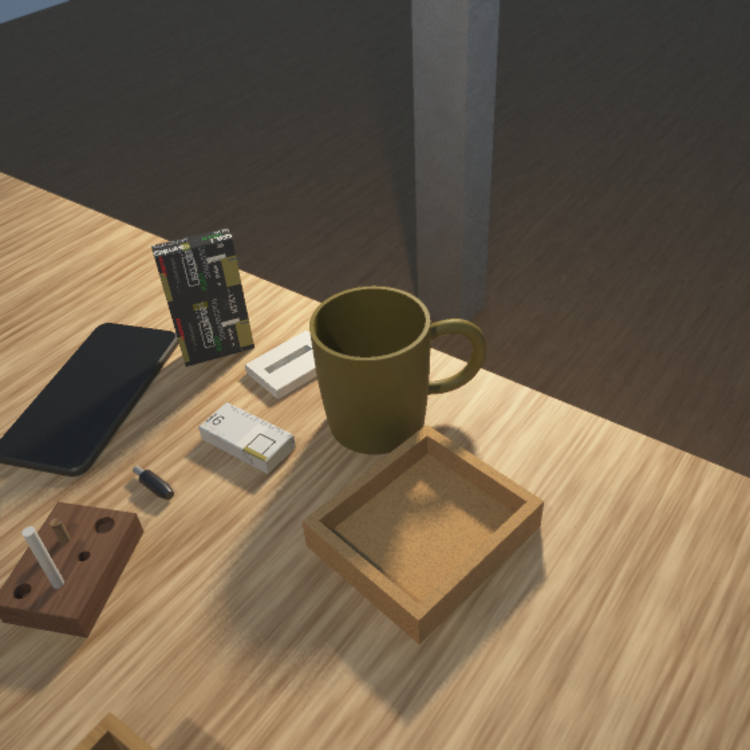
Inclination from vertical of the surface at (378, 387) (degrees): 1
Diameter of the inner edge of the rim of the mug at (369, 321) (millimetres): 72
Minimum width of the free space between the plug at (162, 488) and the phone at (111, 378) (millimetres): 33
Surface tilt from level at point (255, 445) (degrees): 1
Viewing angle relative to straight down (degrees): 49
